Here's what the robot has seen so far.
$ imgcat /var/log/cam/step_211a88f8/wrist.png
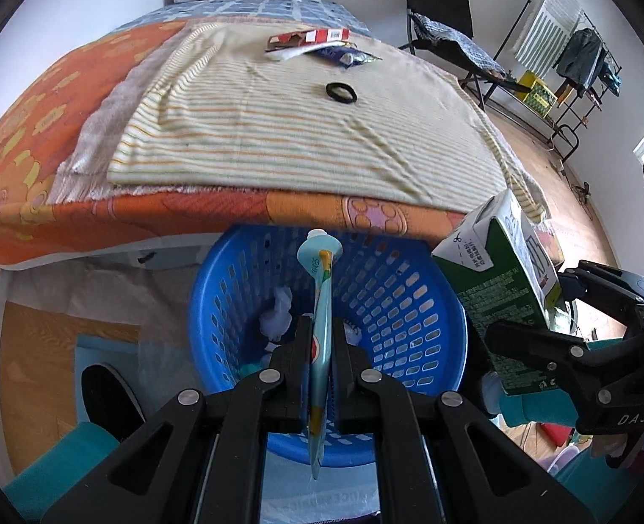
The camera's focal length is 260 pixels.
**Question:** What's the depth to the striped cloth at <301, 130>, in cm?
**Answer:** 20.5 cm.

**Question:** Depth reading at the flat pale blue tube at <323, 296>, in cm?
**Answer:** 10.0 cm.

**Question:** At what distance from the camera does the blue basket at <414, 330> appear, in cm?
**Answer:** 29.4 cm.

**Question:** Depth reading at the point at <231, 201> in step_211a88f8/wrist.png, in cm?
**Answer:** 16.4 cm.

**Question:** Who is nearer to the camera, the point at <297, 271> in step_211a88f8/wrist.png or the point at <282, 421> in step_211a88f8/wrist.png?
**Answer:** The point at <282, 421> in step_211a88f8/wrist.png.

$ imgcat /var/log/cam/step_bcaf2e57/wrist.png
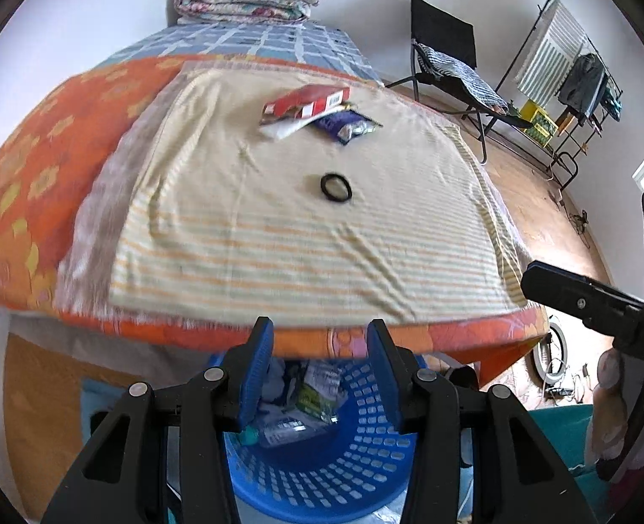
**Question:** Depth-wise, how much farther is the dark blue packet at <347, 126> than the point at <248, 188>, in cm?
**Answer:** 7.1 cm.

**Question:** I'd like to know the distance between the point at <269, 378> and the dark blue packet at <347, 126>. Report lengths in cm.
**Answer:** 39.9 cm.

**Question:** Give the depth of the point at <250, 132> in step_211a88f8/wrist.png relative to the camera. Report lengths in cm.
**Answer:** 19.0 cm.

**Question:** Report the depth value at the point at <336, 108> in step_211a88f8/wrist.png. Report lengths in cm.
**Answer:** 22.9 cm.

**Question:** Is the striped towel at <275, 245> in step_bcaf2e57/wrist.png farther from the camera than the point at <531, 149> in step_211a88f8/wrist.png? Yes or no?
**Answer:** No.

